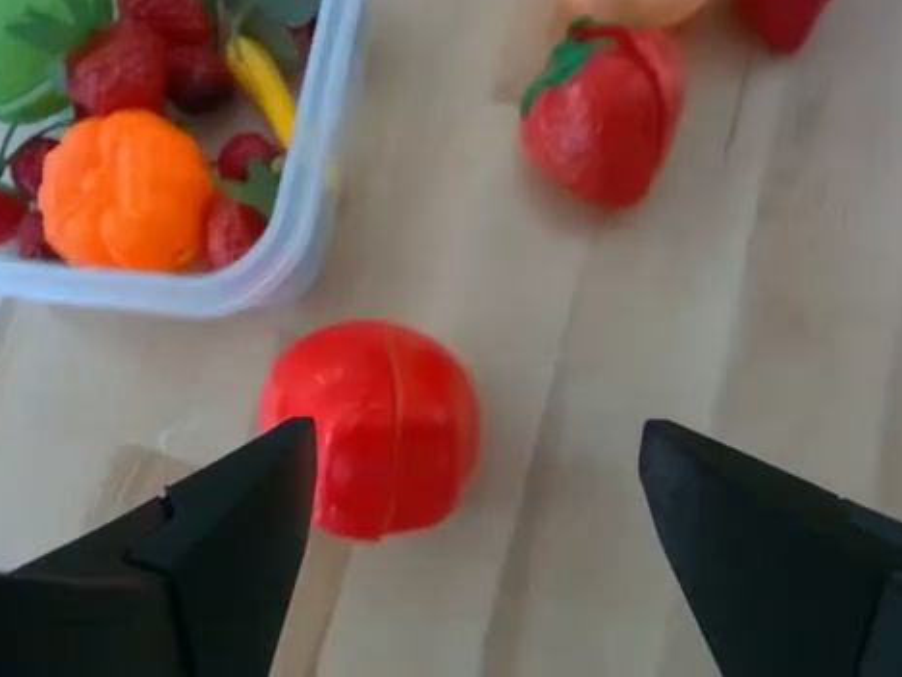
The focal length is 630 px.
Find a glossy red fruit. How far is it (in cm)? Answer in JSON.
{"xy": [369, 377], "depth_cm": 14.3}
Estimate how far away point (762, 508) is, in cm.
7.4
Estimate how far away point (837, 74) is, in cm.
19.5
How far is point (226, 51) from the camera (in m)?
0.21
